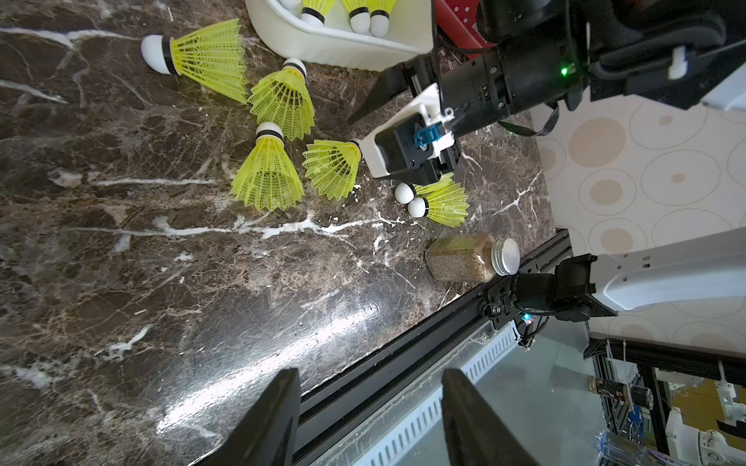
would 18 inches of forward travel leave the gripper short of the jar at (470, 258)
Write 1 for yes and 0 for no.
0
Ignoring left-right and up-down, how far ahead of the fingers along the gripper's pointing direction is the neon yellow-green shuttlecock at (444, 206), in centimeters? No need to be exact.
It's 28 centimeters.
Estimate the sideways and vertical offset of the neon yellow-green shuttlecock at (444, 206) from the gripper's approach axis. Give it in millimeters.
To center the neon yellow-green shuttlecock at (444, 206) on the tool axis, the gripper moves 106 millimeters to the right and 47 millimeters down.
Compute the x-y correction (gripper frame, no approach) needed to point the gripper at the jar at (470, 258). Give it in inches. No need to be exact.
To center the jar at (470, 258) on the tool axis, the gripper moves 5 inches to the right and 3 inches down.
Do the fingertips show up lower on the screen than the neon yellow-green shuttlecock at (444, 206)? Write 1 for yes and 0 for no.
1.
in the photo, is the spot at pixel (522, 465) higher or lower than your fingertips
The spot at pixel (522, 465) is lower in the photo.
